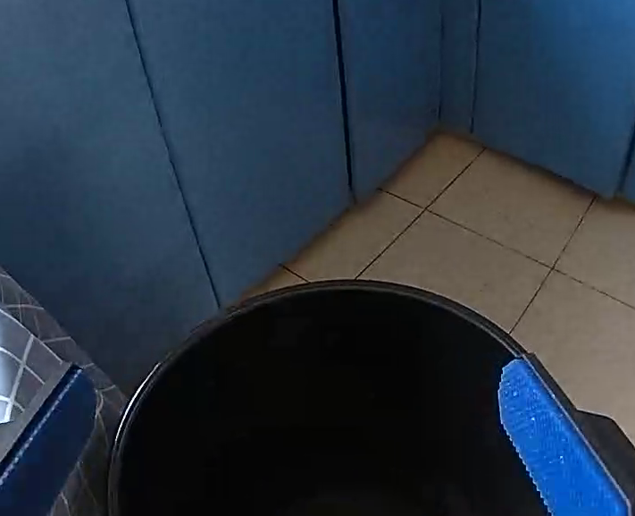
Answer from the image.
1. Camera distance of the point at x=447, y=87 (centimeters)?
121.2
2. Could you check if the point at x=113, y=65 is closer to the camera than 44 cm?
No.
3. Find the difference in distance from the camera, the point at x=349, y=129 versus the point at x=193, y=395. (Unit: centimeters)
69.9
